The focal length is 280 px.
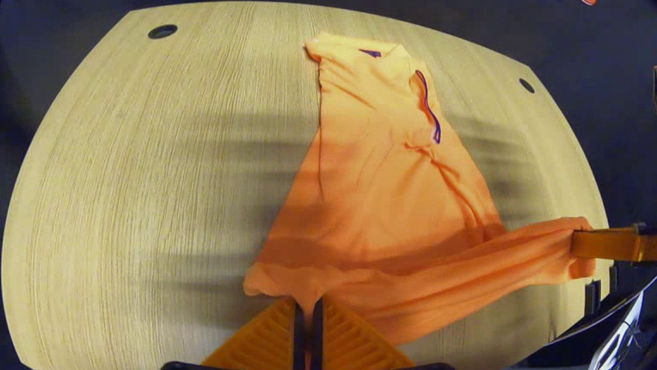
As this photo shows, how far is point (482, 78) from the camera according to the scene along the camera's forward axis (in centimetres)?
48.9

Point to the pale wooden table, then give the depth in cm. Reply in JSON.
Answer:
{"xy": [136, 197], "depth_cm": 23.7}

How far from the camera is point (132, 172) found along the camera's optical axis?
248 millimetres

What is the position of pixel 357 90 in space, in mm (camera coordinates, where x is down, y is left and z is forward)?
(-145, -41, 353)

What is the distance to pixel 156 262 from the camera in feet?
0.70

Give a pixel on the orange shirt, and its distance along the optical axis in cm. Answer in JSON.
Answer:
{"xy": [381, 188], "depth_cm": 29.3}

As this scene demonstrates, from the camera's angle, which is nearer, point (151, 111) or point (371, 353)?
point (371, 353)

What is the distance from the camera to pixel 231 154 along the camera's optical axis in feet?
0.93

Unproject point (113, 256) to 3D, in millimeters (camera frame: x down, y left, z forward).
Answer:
(81, 213, 203)

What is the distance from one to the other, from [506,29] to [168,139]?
0.82 meters

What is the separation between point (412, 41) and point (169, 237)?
58.7 centimetres

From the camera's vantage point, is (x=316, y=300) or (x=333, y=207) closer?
(x=316, y=300)

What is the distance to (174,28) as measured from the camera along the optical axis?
38.9 centimetres

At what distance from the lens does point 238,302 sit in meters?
0.22

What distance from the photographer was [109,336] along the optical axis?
164 millimetres

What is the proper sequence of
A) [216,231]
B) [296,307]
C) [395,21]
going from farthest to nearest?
[395,21], [216,231], [296,307]

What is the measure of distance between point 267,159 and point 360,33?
0.39m

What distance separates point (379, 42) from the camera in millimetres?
432

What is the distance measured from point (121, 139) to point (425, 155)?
377 millimetres
